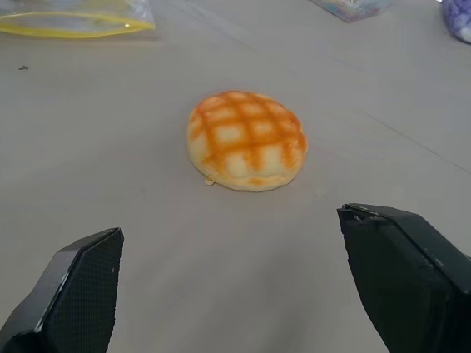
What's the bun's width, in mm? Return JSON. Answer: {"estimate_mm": 85}
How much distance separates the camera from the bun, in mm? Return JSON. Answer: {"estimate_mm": 211}
